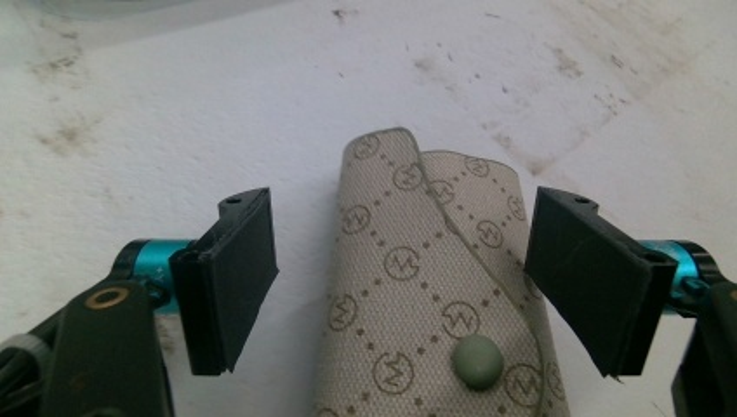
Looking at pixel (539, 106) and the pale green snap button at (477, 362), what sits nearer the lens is the pale green snap button at (477, 362).
